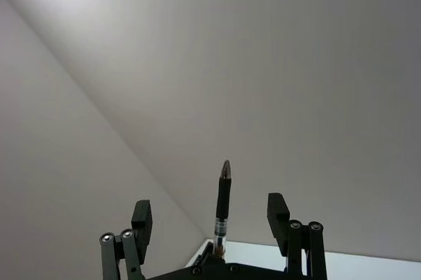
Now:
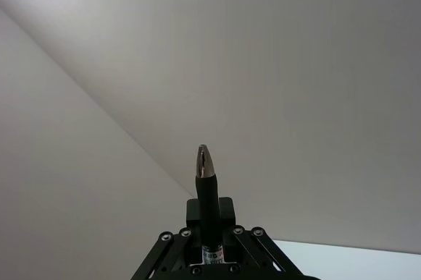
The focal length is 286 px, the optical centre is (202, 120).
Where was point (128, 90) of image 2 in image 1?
[132, 102]
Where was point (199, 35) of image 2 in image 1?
[205, 71]
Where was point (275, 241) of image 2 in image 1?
[245, 244]
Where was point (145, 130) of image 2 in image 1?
[140, 137]
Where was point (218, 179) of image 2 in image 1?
[201, 185]
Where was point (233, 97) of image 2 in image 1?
[225, 120]
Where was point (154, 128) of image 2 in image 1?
[150, 136]
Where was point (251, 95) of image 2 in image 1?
[240, 121]
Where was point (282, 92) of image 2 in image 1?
[264, 122]
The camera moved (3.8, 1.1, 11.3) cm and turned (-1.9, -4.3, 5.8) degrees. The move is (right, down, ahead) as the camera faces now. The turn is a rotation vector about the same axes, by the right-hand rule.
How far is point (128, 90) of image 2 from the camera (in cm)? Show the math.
Match in image 1: (132, 102)
Lens distortion: small
With the camera's turn undone = (132, 102) rotated by (1.9, 4.3, -5.8) degrees = (152, 99)
Disparity in x = 152 - 128 = 24 px
Pixels from centre = 152 - 202 = -50 px
Depth = (focal length × move right - pixels from centre × move ahead) / disparity = (286 × 3.8 - (-50) × 11.3) / 24 = (1086.8 - (-565)) / 24 = 1651.8 / 24 = 68.8 cm
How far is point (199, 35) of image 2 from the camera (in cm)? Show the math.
Match in image 1: (205, 71)
Lens distortion: small
With the camera's turn undone = (205, 71) rotated by (1.9, 4.3, -5.8) degrees = (221, 60)
Disparity in y = 60 - 35 = 25 px
Pixels from centre = 60 - 120 = -60 px
Depth = (focal length × move down - pixels from centre × move ahead) / disparity = (286 × 1.1 - (-60) × 11.3) / 25 = (314.6 - (-678)) / 25 = 992.6 / 25 = 39.7 cm
